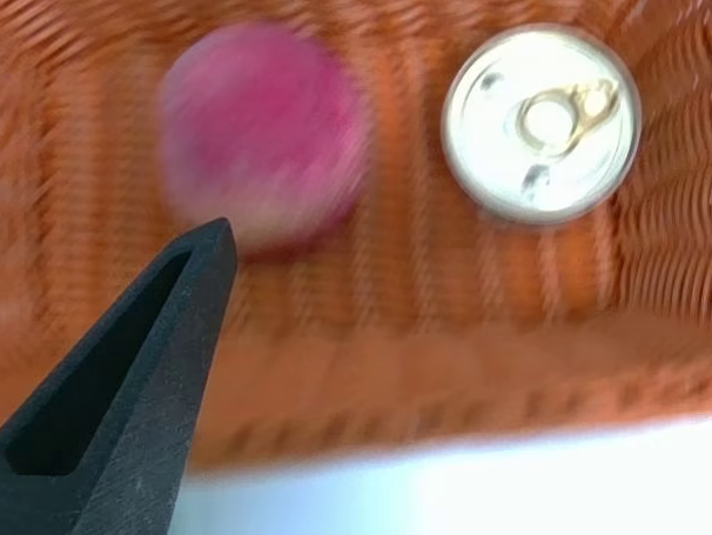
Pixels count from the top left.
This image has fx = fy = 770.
Q: Need to know how long the gold pull-tab lid is before moving on. [centimetres] A rough figure will do.
A: 4 centimeters
Q: is the gold pull-tab lid over 5 centimeters wide
(yes/no)
A: no
Q: Quick one: depth of the gold pull-tab lid (centimetres)? A rough figure will do.
A: 29 centimeters
